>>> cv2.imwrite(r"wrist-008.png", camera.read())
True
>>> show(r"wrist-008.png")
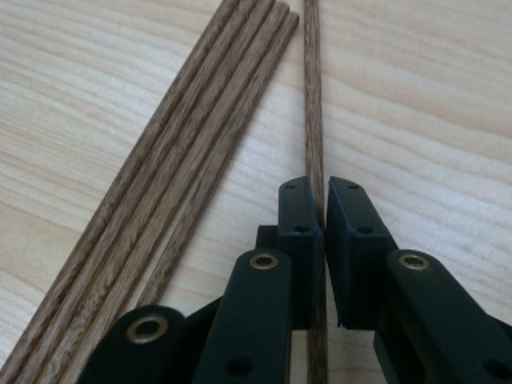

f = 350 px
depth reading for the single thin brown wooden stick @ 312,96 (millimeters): 144
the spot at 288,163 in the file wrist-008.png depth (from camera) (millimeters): 135
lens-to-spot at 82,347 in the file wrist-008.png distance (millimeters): 110
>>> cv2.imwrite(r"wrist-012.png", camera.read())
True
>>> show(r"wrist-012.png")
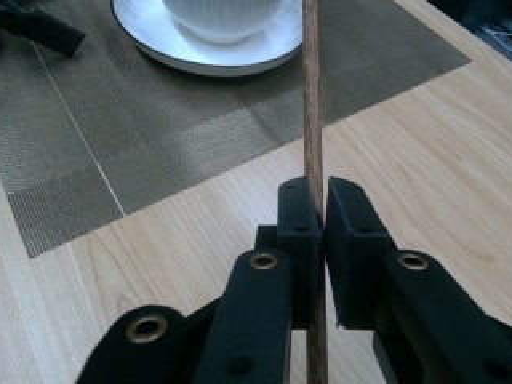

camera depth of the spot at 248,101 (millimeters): 303
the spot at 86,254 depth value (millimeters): 217
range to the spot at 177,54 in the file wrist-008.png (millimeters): 159
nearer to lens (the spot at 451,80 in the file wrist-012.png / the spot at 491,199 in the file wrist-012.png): spot at 491,199 in the file wrist-012.png
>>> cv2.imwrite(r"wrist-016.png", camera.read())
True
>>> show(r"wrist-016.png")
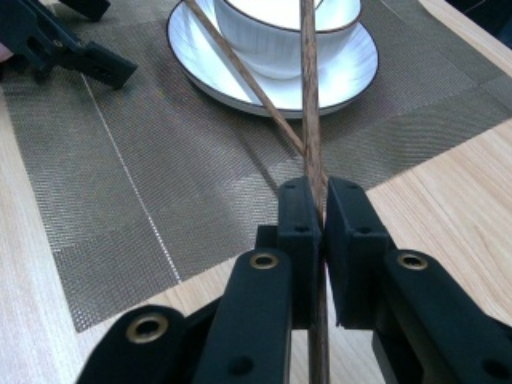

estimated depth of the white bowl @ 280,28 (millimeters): 229
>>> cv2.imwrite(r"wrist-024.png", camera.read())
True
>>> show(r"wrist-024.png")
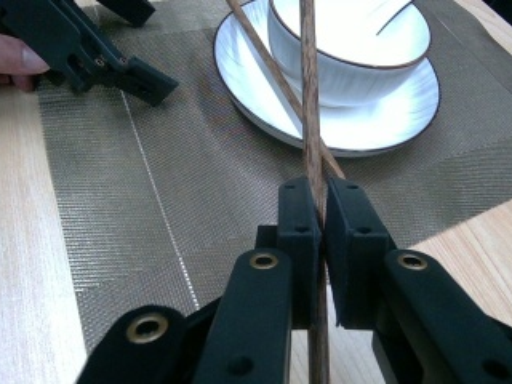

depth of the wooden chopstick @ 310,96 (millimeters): 139
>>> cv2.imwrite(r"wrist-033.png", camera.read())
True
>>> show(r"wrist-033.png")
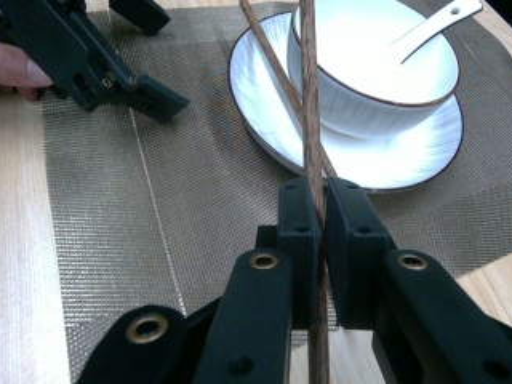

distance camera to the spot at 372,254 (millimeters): 76
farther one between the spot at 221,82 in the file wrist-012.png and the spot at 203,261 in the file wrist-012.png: spot at 221,82 in the file wrist-012.png
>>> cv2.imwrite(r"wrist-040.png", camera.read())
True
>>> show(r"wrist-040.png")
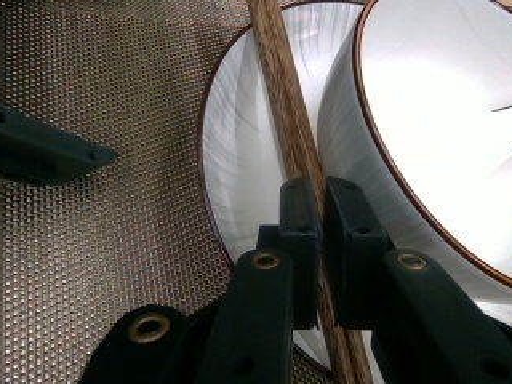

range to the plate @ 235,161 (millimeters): 139
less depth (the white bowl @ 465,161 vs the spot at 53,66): white bowl @ 465,161
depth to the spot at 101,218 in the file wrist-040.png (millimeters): 134
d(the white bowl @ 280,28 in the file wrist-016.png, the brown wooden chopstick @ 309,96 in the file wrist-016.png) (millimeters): 115
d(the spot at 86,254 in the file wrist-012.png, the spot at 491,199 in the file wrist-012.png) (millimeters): 301
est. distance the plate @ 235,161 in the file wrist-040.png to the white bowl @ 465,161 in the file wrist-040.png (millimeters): 90
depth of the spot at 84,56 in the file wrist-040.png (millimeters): 157
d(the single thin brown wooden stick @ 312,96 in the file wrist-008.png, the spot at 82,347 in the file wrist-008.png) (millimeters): 121
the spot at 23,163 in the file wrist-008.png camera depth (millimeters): 140
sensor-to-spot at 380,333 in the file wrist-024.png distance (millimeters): 75
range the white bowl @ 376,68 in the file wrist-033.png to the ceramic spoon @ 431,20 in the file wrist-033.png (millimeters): 49
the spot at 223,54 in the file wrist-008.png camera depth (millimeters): 154
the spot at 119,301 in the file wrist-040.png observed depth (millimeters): 125
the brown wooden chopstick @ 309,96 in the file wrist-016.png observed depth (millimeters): 139
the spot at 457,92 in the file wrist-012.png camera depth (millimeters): 343
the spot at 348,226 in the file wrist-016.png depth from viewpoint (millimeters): 79
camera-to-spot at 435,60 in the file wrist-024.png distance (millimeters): 340
